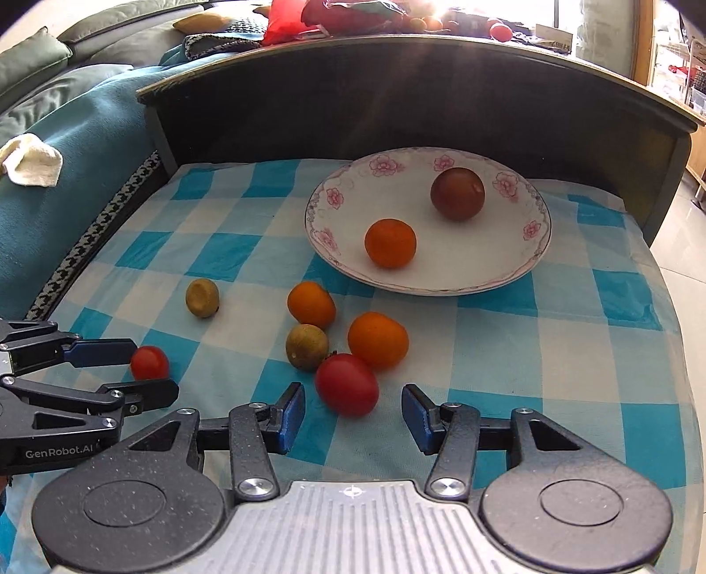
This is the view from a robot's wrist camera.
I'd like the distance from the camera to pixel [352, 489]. It's 5.7 cm away.
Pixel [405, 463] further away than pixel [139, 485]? Yep.
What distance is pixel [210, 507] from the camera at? 4.7 cm.
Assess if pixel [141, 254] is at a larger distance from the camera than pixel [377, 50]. Yep.
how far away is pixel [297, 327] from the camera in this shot Estimated at 18.5 cm.
